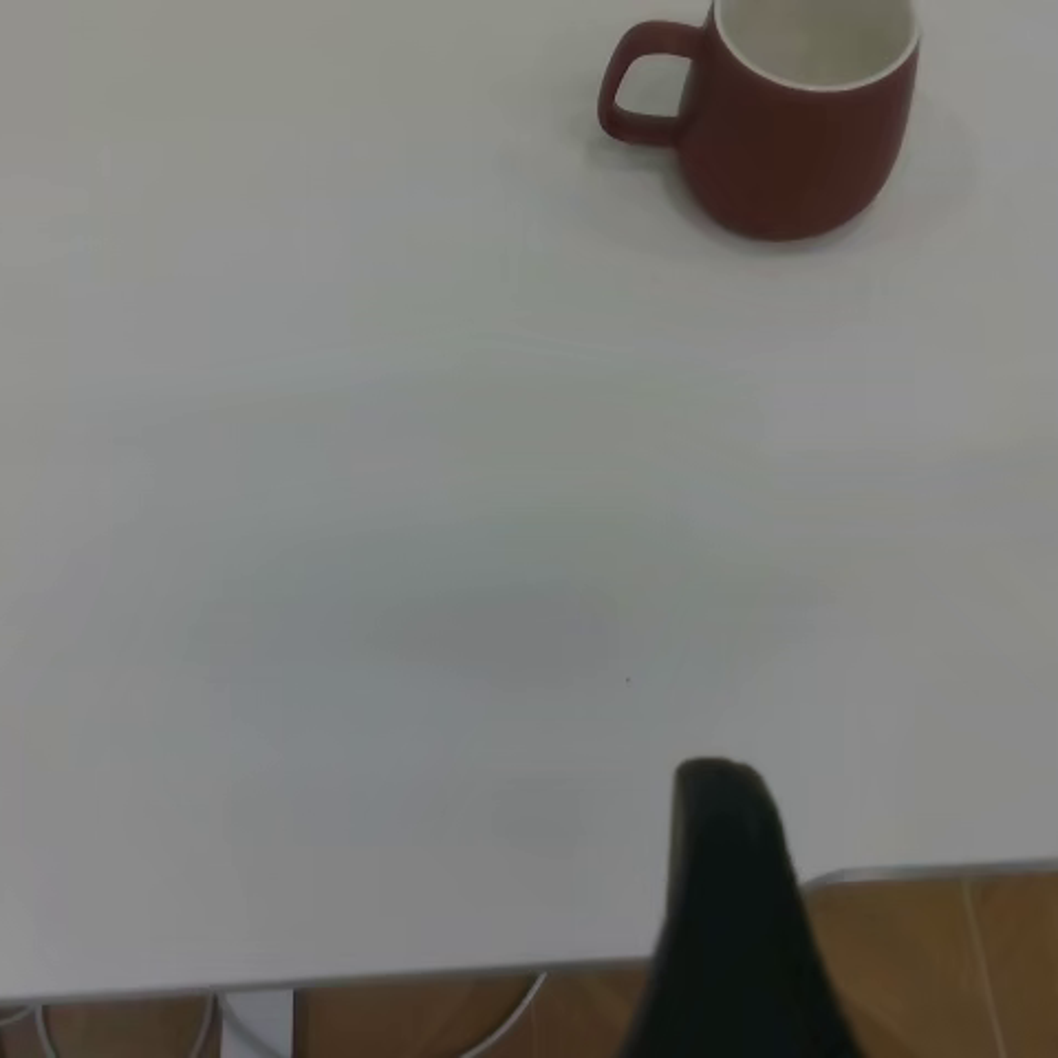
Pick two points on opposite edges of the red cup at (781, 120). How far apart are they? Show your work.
Physical span ~ 12.5 cm
Edge pixels: (600, 120), (904, 120)
Span in pixels = 904 - 600 = 304 px
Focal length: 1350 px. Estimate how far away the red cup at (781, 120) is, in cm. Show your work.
Distance = focal length * physical span / span in pixels = 1350 * 12.5 / 304 = 55.5 cm
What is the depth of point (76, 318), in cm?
56.2
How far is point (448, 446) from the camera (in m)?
0.54
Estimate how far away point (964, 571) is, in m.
0.51
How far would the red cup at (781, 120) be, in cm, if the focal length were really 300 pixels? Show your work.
Distance = focal length * physical span / span in pixels = 300 * 12.5 / 304 = 12.3 cm
